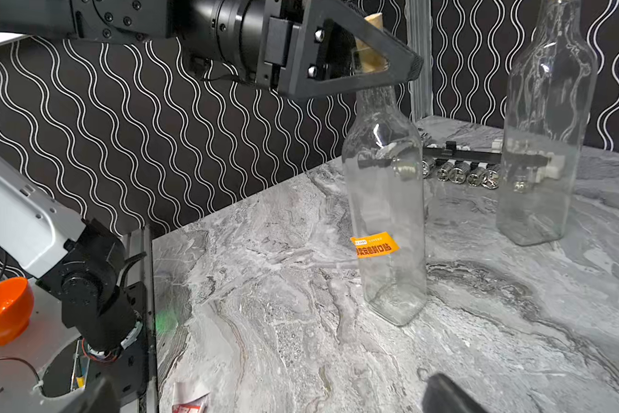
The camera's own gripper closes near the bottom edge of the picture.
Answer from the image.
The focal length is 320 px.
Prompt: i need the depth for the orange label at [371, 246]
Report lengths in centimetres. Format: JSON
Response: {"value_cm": 30.3}

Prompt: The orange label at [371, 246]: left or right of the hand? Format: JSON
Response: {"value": "right"}

